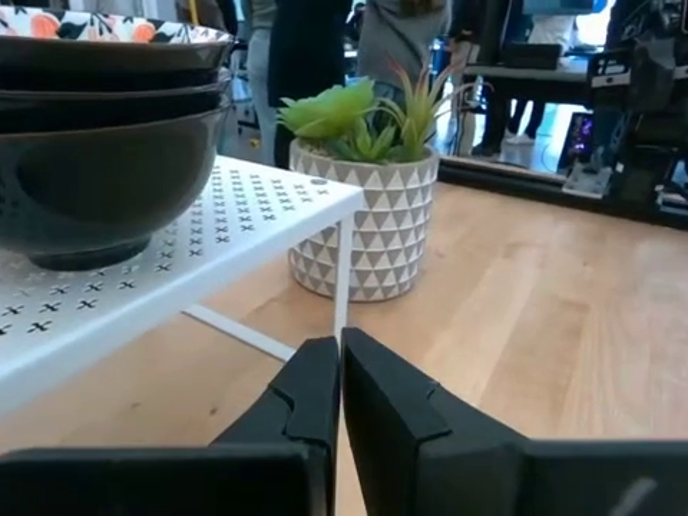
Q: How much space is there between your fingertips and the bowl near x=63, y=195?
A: Approximately 9.2 centimeters
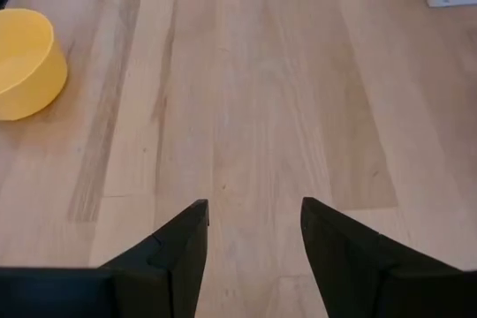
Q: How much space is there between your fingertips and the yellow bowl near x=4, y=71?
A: Approximately 34.1 centimeters
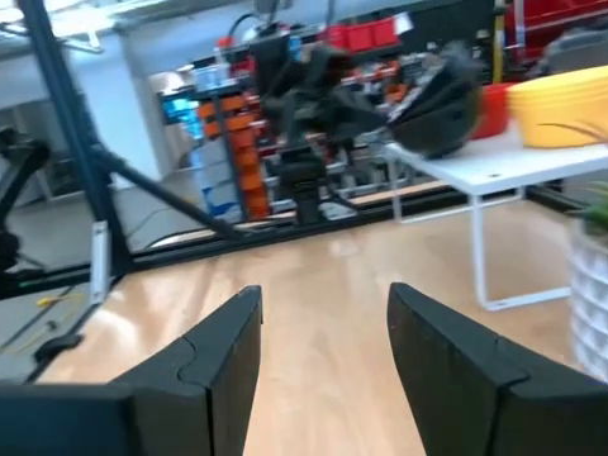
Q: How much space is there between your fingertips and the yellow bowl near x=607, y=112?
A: Approximately 43.5 centimeters
